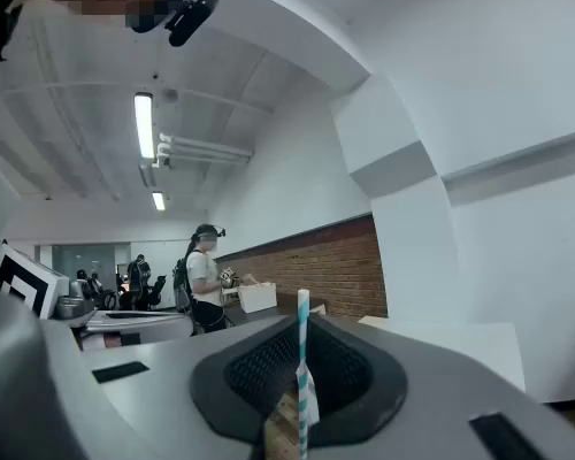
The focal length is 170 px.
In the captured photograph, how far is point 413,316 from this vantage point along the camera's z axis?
72.9 centimetres

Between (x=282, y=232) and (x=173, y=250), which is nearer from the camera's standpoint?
(x=282, y=232)

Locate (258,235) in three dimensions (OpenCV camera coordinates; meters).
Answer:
(-0.397, 0.070, 2.335)

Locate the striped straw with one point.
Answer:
(304, 377)

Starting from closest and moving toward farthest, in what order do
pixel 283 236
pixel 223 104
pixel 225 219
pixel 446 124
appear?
pixel 446 124
pixel 283 236
pixel 223 104
pixel 225 219

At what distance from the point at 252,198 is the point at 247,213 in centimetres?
26.3

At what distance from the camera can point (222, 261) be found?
4.648 m

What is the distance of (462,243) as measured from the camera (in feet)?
2.156

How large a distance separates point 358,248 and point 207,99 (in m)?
2.570

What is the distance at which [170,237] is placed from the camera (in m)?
4.707

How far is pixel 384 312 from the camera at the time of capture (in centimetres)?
104.7

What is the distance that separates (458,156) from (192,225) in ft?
19.202

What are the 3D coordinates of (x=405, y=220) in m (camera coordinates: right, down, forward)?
(0.611, -0.049, 0.782)

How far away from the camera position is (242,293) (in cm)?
146.3

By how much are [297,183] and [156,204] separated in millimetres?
3931

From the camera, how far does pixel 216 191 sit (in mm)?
4292

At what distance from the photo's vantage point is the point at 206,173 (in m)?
3.389

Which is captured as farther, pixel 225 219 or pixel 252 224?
pixel 225 219
